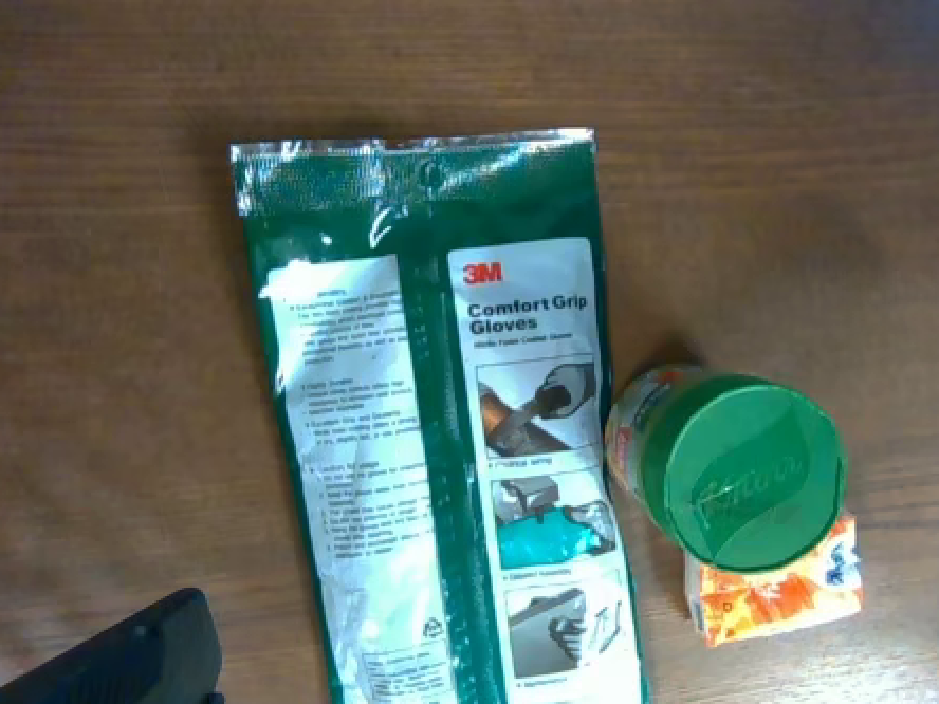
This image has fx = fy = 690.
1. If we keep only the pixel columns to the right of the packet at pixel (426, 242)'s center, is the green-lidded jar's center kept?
yes
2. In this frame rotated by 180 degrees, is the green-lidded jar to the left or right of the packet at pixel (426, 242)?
left
